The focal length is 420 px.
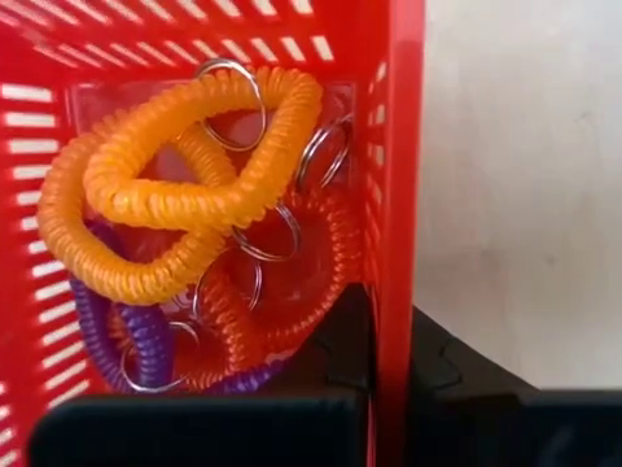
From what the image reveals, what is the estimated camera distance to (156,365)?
126 mm

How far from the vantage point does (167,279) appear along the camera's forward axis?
11.0cm

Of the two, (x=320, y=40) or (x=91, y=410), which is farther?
(x=320, y=40)

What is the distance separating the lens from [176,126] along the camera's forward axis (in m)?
0.114

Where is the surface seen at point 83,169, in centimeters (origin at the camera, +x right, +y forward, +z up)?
(-6.3, 12.0, 1.8)

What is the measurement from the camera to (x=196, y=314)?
0.421 feet

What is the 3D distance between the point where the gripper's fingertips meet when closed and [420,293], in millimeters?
17

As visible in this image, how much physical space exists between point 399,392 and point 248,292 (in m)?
0.068

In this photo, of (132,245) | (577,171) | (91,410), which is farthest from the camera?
(132,245)

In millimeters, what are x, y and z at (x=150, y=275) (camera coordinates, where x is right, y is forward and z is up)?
(-41, 111, -11)

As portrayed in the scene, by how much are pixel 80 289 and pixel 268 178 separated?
0.229 feet

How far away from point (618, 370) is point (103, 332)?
148 mm

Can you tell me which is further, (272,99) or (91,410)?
(272,99)

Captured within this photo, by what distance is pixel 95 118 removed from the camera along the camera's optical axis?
0.132 metres

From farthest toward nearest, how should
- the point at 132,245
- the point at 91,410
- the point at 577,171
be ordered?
the point at 132,245
the point at 577,171
the point at 91,410

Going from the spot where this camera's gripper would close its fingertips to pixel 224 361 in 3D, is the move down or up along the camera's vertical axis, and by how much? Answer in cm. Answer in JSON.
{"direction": "down", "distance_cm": 2.0}

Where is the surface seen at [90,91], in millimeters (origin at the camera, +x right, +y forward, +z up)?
(-67, 131, 43)

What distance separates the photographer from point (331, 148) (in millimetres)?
115

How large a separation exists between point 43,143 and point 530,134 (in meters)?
0.138

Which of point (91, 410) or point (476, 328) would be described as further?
point (476, 328)

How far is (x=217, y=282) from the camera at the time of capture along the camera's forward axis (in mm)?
123

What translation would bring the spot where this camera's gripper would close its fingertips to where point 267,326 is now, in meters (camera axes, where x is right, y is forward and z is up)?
(-0.029, 0.017, -0.009)

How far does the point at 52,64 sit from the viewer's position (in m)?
0.125

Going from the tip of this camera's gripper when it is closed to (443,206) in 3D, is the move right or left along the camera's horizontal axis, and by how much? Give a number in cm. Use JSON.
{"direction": "right", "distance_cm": 1.9}

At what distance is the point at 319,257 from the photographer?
12.0 centimetres

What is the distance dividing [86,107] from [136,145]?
3.6 cm

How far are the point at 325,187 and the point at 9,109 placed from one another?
9.1cm
